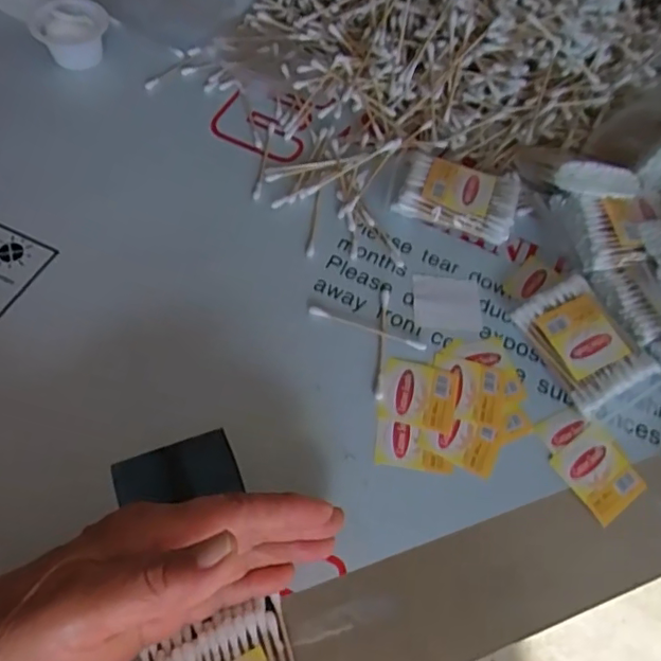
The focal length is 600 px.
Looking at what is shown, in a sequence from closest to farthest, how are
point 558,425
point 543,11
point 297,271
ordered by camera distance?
point 558,425 < point 297,271 < point 543,11

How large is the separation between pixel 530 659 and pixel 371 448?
544 mm

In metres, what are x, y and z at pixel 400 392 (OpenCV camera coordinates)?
(0.040, 0.035, 0.344)

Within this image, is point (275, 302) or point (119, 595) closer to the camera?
point (119, 595)

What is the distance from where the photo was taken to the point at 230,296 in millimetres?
373

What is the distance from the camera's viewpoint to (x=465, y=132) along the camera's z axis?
1.418 feet

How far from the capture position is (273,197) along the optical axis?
40.1cm

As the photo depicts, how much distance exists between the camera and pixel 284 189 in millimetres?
403

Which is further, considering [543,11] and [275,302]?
[543,11]

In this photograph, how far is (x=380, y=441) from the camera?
1.084 feet

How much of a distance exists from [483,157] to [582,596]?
0.294 m

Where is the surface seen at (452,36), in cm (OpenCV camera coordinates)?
(8.9, -21.4, 43.7)

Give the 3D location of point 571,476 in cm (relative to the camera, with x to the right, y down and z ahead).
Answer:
(13.3, 8.0, 33.1)

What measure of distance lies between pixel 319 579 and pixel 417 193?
0.798 ft

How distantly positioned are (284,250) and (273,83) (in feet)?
0.483

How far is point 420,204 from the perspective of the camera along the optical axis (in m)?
0.396

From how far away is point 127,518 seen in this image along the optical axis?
231 millimetres

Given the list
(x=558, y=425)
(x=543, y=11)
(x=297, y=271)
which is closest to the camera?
(x=558, y=425)

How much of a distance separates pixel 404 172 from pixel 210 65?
17.9 cm

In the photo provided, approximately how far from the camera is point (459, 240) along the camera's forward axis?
1.342 feet

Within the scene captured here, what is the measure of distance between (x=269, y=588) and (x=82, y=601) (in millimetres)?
102

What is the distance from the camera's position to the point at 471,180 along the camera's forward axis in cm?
39.6
